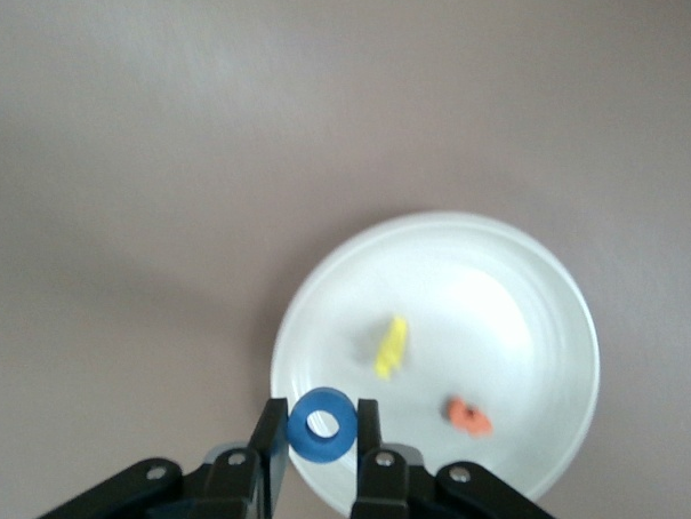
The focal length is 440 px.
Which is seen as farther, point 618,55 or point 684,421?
point 684,421

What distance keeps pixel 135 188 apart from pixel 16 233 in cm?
7.5

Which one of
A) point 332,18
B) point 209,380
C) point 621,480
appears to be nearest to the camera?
point 332,18

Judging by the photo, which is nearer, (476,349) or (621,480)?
(476,349)

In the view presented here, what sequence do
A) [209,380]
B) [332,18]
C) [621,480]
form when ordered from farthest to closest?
[621,480] > [209,380] > [332,18]

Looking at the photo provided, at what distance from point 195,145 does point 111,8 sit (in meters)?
0.09

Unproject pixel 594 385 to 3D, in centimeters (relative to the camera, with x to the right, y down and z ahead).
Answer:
(15.2, 7.7, 26.5)

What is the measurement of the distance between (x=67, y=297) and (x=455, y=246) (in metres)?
0.24

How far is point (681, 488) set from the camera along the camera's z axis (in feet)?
0.99

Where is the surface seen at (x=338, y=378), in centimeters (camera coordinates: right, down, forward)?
(-0.4, 7.4, 27.5)

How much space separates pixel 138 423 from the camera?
28.0 centimetres

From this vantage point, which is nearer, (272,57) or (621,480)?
(272,57)

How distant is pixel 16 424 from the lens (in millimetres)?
276

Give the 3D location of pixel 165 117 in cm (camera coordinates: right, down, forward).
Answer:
(-10.5, -8.3, 26.0)

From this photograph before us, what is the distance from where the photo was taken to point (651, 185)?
27.8cm

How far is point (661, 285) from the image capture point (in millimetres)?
286

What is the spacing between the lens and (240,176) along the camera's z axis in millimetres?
266

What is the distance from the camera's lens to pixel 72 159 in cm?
26.0

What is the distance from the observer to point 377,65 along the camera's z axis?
0.859 ft

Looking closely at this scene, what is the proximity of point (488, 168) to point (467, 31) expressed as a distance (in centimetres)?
8.2

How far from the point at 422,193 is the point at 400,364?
10.7cm

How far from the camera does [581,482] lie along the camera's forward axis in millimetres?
299

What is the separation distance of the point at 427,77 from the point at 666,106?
15.3 centimetres
